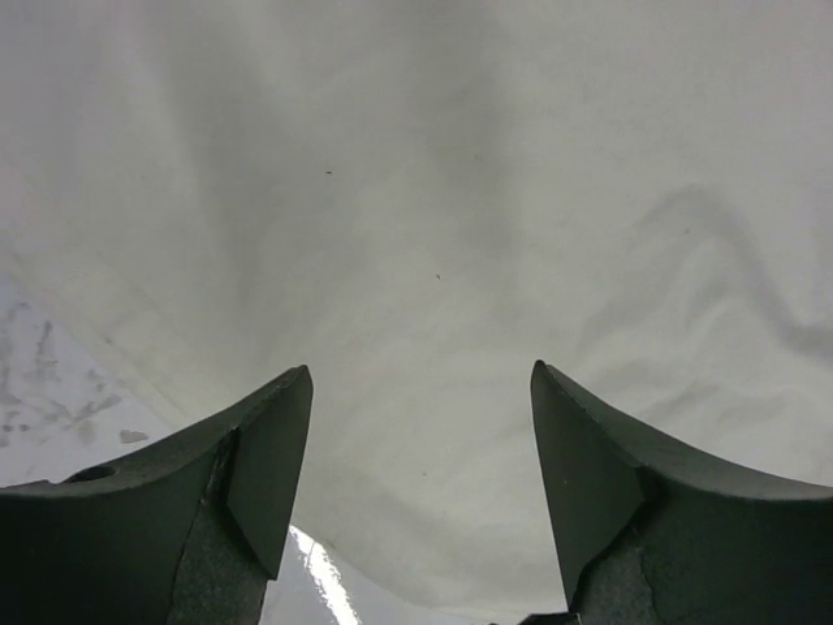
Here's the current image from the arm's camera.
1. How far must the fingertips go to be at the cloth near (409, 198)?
0.096 m
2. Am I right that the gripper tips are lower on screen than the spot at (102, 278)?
yes
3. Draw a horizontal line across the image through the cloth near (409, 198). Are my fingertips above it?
no
